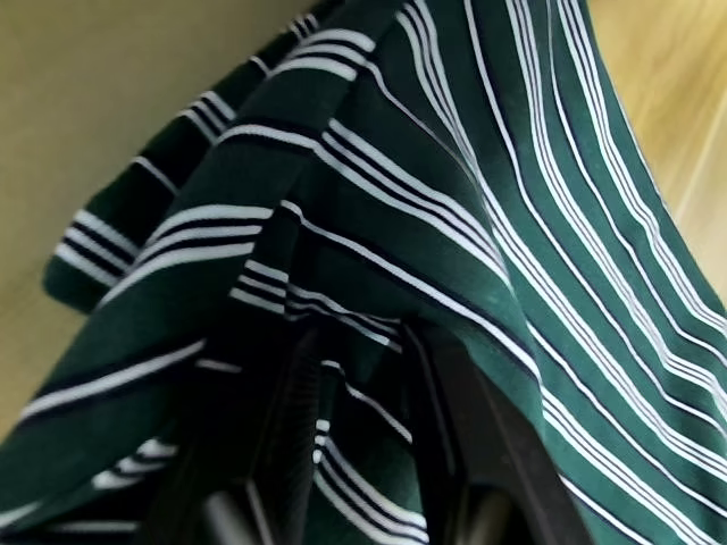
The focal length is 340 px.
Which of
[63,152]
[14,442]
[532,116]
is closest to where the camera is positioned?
[14,442]

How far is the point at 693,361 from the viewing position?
0.652 feet

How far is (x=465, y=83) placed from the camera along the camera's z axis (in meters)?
0.125

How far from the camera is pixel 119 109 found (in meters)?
0.088

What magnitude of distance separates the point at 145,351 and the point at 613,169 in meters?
0.208

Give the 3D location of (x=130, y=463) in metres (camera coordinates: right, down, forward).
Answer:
(-0.045, 0.033, 0.067)

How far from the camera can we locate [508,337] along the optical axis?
10.3 cm

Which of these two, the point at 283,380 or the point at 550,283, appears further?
the point at 550,283

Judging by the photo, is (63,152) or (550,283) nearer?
(63,152)

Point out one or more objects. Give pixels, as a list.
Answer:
- striped cloth [456,172]

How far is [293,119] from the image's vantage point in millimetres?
85

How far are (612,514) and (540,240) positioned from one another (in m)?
0.131

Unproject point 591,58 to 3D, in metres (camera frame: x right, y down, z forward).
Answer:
(0.105, -0.109, 0.158)

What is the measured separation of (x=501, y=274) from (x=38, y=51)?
13.5 cm

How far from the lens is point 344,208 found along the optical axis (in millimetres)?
98

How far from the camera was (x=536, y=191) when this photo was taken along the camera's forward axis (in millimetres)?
146

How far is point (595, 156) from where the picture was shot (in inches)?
6.45

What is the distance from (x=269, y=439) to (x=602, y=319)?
0.559 ft
